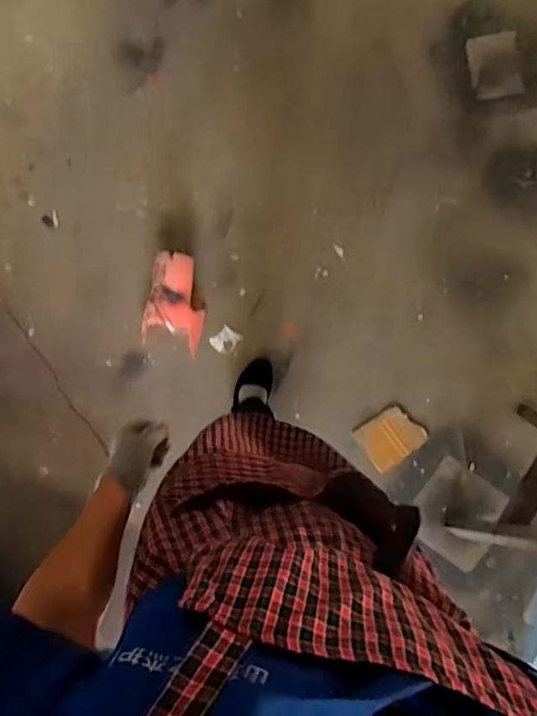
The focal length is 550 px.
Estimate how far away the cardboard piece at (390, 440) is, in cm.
140.3
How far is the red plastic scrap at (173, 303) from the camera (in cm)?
137.7
